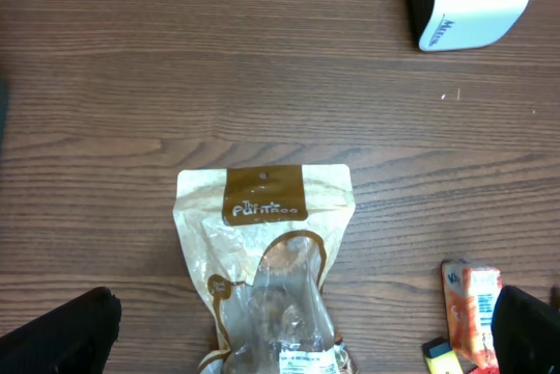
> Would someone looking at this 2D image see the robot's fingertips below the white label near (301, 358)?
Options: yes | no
no
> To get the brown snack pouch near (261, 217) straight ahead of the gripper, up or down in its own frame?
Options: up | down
down
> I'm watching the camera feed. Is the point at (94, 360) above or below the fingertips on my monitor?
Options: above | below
below
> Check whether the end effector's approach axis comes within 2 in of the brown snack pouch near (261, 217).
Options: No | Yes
No
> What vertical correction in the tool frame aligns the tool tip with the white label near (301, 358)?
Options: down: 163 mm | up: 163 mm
down: 163 mm
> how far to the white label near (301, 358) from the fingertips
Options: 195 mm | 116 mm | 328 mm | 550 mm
195 mm
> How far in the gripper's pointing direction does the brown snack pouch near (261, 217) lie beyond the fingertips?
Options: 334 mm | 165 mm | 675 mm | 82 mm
165 mm
